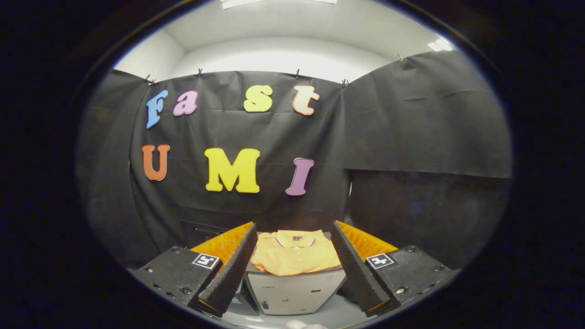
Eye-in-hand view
Guess how far the folded orange polo shirt at (294, 258) is from the lens.
[A] 41.5 cm
[B] 20.4 cm
A

Find the depth of pixel (208, 116).
[A] 122.4 cm
[B] 183.3 cm
[C] 81.8 cm
C

Along the viewing direction, how far away is pixel (309, 130)?
[A] 97.5 cm
[B] 60.0 cm
A

distance from camera to pixel (238, 143)?
[A] 148.2 cm
[B] 30.6 cm
[C] 87.6 cm
[D] 51.8 cm
C

What depth would a depth sensor at the camera report for pixel (316, 171)?
[A] 197.1 cm
[B] 99.6 cm
[C] 140.1 cm
B

From this vantage point, how far off is pixel (225, 196)?
[A] 163.7 cm
[B] 87.2 cm
B

Please compute the straight-line distance between pixel (309, 130) and the folded orange polo shirt at (294, 258).
[A] 26.3 cm
[B] 86.4 cm
[C] 47.7 cm
[D] 14.5 cm
B

